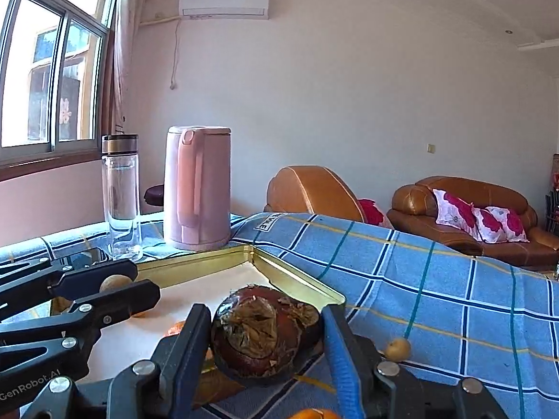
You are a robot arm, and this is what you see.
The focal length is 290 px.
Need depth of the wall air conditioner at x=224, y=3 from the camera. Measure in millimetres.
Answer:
1922 millimetres
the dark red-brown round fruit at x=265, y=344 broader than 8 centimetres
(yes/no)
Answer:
No
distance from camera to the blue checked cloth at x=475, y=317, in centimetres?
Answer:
32.0 centimetres
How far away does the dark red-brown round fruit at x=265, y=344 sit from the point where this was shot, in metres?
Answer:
0.100 metres
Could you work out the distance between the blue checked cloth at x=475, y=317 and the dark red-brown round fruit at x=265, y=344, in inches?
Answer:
14.7 inches
